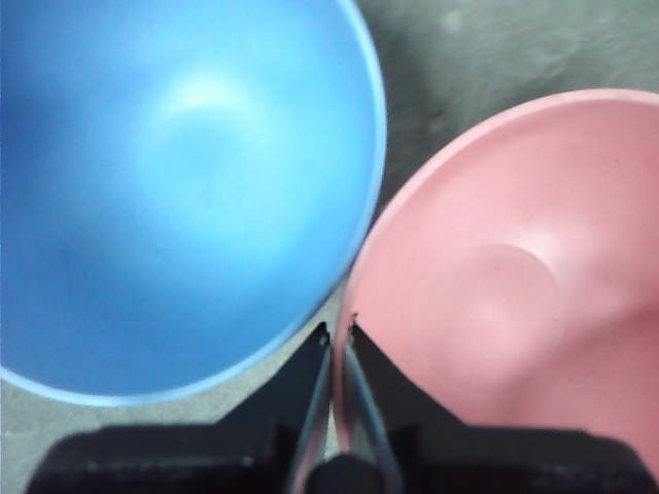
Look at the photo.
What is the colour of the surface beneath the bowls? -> Grey.
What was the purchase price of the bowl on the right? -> The photo cannot show its price.
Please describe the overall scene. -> Two empty bowls, one blue on the left and one pink on the right, rest side by side on a grey surface. The dark fingers of a gripper extend from the bottom edge of the view, positioned at the rim of the pink bowl.
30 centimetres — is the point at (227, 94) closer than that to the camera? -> Yes
